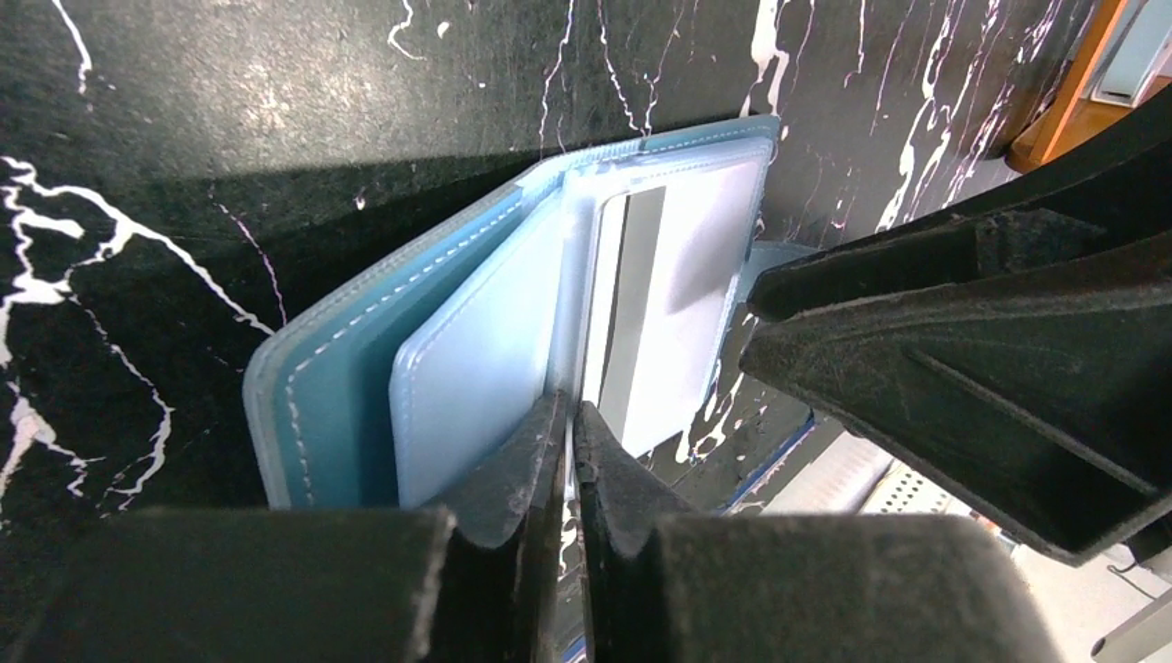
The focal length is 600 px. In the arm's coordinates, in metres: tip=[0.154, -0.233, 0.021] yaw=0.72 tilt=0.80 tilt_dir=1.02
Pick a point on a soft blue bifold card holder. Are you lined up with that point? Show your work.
Soft blue bifold card holder: at (567, 290)
Where the gripper would land if lowered vertically: (542, 391)
Gap right in the picture: about 0.001 m
Gap up in the picture: about 0.035 m
Picture right, in the arm's axes = (cos(yaw), sin(yaw)) = (cos(0.72), sin(0.72)) = (0.752, 0.659)
Picture up, in the arm's axes = (-sin(yaw), cos(yaw)) = (-0.659, 0.752)
Move = gap right * picture right + gap up * picture up = 0.001 * (0.752, 0.659) + 0.035 * (-0.659, 0.752) = (-0.022, 0.027) m
Goal = tip + move = (0.154, -0.233) + (-0.022, 0.027) = (0.132, -0.206) m
Length of the move = sqrt((-0.022)^2 + 0.027^2) = 0.035 m
Lined up (within 0.02 m)? 0.035 >= 0.02, so no
